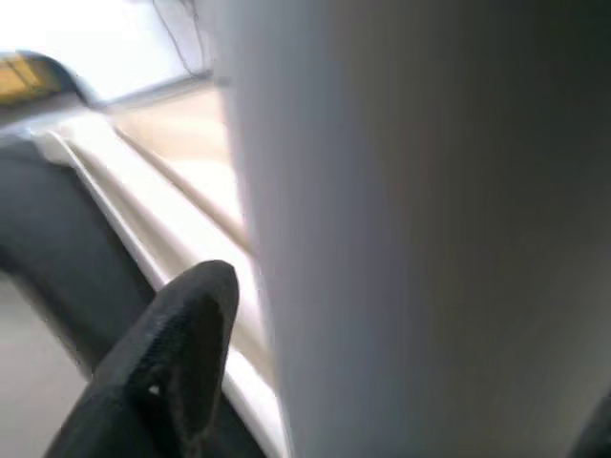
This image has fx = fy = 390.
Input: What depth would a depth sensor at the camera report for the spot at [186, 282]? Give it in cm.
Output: About 7.3 cm.
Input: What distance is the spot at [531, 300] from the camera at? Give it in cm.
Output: About 4.6 cm.
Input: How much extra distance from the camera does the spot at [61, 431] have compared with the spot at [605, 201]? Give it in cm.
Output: About 2.2 cm.
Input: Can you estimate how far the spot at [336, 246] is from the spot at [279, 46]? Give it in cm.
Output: About 6.2 cm.
